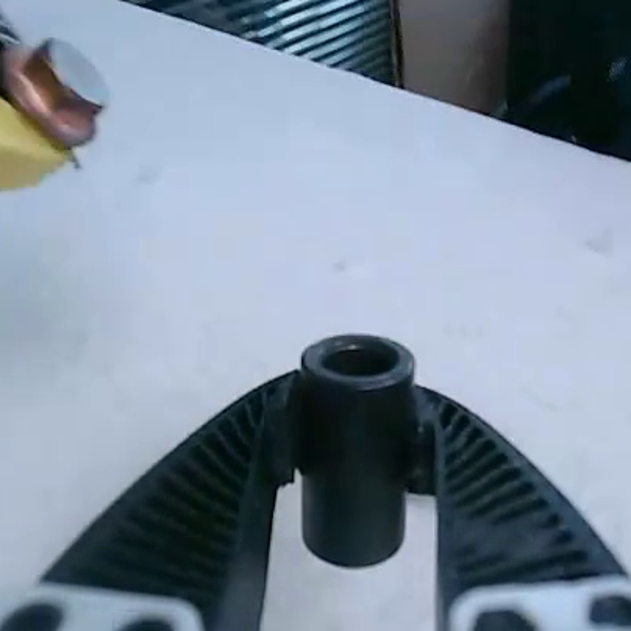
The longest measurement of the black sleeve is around 4 cm.
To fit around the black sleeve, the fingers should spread 2 cm.
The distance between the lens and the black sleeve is 12 cm.
